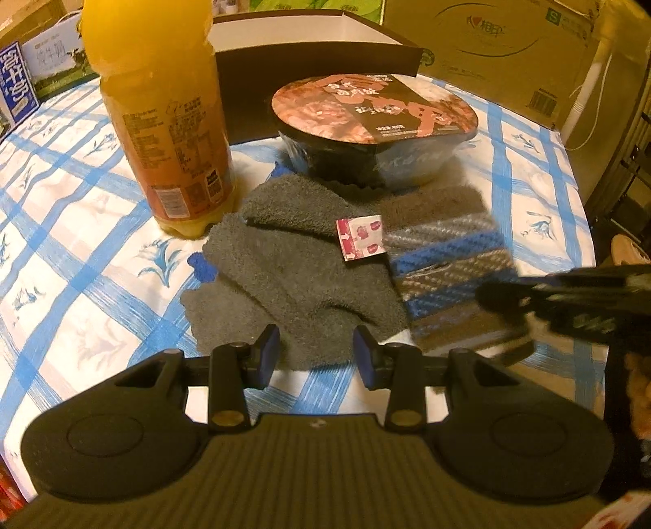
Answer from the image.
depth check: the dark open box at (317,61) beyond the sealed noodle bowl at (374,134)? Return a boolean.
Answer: True
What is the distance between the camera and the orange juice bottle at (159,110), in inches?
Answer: Roughly 6.1in.
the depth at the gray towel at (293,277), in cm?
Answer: Roughly 20.5cm.
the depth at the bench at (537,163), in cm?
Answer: Roughly 36.8cm.
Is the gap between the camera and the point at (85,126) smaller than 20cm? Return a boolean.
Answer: False
